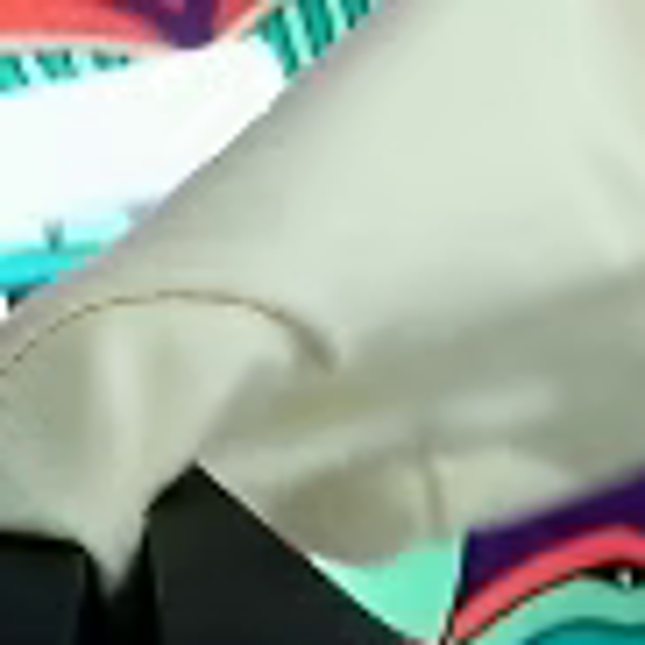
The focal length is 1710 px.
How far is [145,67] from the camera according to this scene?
21.82 inches

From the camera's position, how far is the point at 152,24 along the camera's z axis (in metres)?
0.560

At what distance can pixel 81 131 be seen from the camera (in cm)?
53.8

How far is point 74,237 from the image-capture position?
535mm

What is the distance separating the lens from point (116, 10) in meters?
0.556

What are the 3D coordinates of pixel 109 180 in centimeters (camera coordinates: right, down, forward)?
(-6.7, -4.5, 53.9)

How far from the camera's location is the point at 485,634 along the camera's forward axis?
1.928 feet

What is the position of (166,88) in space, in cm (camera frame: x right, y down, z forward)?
(-5.1, -7.7, 55.5)

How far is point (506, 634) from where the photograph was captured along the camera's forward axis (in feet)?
1.940

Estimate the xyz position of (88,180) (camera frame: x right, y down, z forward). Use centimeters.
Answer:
(-7.4, -4.5, 53.5)

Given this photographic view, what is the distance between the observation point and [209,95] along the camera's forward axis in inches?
22.11

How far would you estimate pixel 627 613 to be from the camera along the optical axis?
0.615m
